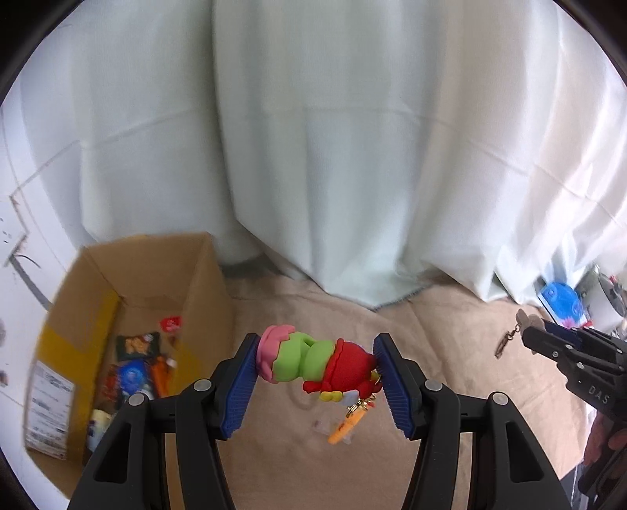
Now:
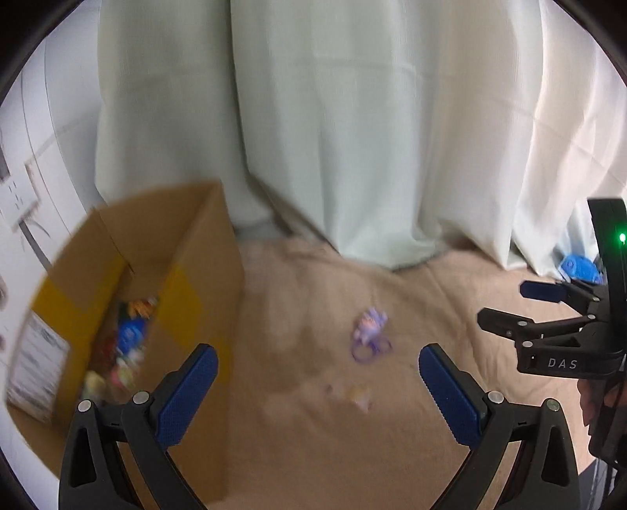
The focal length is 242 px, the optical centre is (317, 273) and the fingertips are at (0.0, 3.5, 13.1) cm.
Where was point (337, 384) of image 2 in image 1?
[323, 419]
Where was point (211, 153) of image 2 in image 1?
[196, 201]
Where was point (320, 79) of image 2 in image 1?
[310, 126]
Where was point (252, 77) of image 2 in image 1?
[238, 125]
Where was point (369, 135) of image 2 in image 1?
[359, 182]
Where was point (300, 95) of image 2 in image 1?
[289, 145]
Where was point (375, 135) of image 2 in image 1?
[365, 181]
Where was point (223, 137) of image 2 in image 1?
[208, 185]
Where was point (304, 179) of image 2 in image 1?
[291, 227]
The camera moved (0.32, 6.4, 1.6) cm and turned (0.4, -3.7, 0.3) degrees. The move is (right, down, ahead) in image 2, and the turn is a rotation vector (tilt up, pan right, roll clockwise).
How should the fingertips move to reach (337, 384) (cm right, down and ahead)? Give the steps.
Same point in image 1: (323, 419)
Lens distortion: too large to triangulate
Depth by eye ≈ 25.8 cm
Right of the camera ≈ 2.3 cm
Down from the camera ≈ 12.8 cm
From the fingertips = (right, down, depth) - fingertips = (2.3, 12.8, 25.8) - (0.0, 3.5, 13.1) = (2.3, 9.3, 12.7) cm
Is that point where the fingertips would close? no
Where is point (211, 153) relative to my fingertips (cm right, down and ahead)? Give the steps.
Same point in image 1: (196, 201)
Lens distortion: too large to triangulate
Depth by eye ≈ 25.2 cm
Right of the camera ≈ -13.1 cm
Down from the camera ≈ -14.8 cm
From the fingertips = (right, down, depth) - fingertips = (-13.1, -14.8, 25.2) - (0.0, 3.5, 13.1) = (-13.1, -18.3, 12.1) cm
Is that point where the fingertips would close? no
